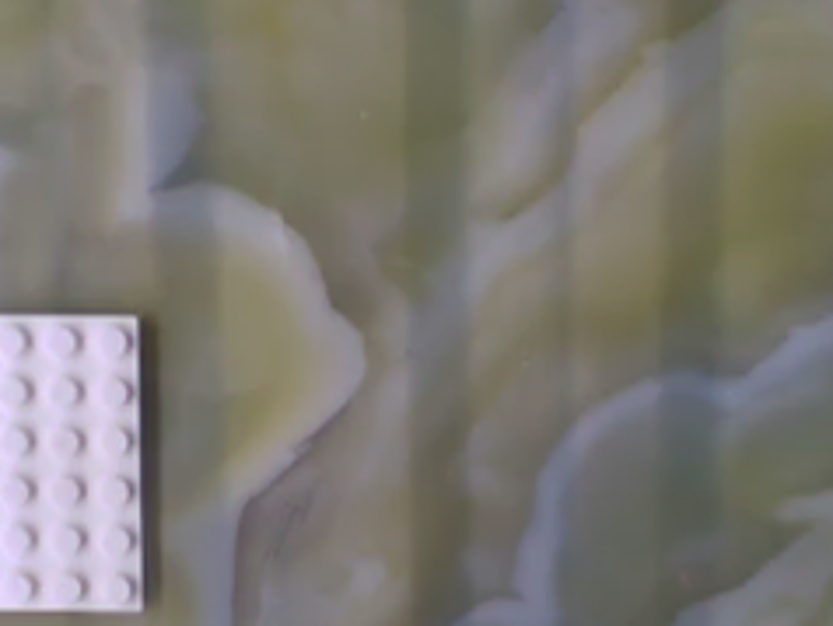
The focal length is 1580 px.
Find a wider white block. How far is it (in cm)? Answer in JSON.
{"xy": [43, 484], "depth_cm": 25.2}
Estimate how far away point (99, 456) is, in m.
0.251
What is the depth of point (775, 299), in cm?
25.0
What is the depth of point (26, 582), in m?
0.253
